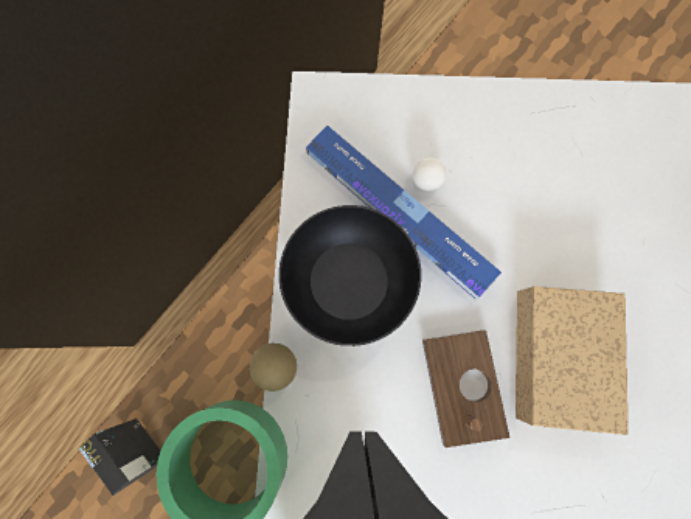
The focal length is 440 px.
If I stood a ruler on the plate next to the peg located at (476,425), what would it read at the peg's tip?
20 mm.
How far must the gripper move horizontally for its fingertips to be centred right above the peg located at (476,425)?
101 mm.
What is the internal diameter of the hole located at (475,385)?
27 mm.
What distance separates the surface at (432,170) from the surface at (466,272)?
93 mm.
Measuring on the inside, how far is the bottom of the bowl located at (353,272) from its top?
42 mm.
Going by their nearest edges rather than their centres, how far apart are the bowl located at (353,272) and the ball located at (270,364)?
25 mm.
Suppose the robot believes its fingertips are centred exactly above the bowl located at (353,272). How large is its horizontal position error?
87 mm.
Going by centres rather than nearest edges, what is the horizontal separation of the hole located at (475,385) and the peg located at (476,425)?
29 mm.
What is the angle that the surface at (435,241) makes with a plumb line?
90 degrees.
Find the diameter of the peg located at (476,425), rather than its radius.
9 mm.
